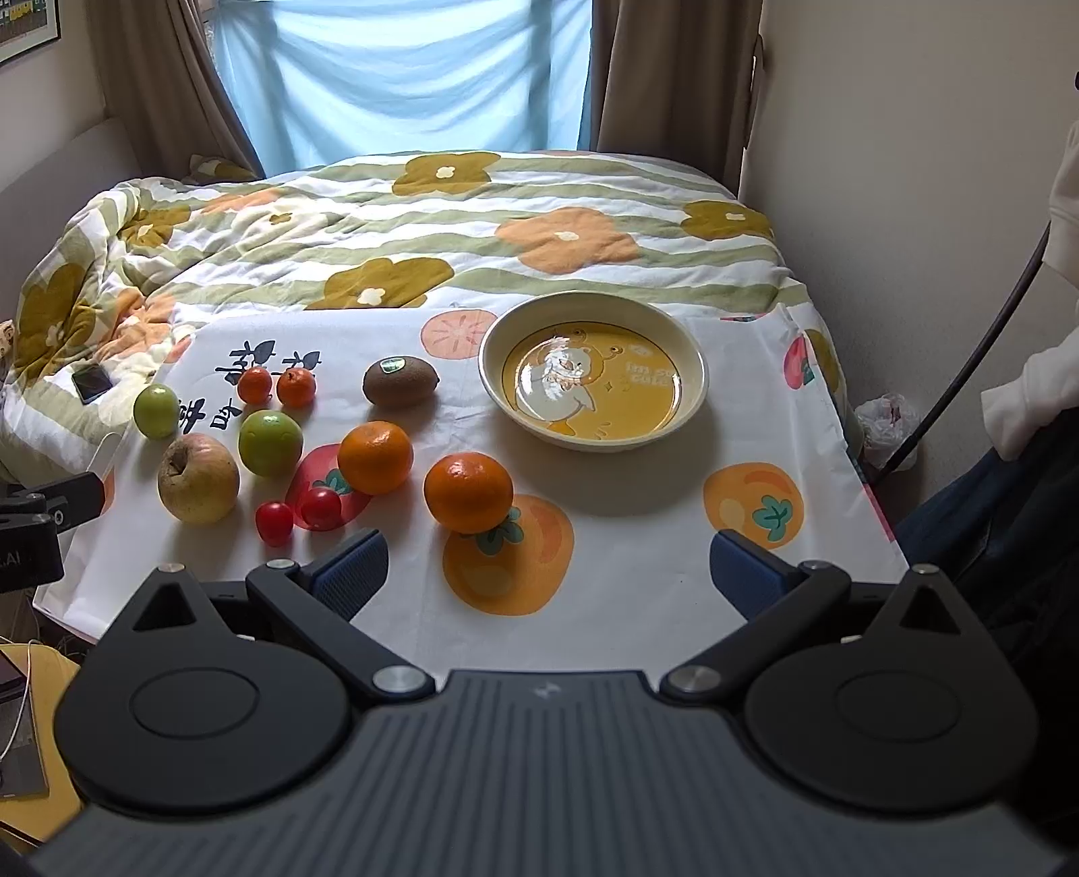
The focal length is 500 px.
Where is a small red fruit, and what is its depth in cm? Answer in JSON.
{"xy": [271, 516], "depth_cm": 32.9}
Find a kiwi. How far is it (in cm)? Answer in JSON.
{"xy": [395, 382], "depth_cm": 41.3}
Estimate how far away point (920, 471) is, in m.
0.76
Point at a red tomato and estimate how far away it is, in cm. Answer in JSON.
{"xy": [297, 382], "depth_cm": 41.9}
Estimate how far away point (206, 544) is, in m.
0.33
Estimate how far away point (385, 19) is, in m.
1.18
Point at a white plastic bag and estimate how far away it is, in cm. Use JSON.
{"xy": [889, 418], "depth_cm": 79.7}
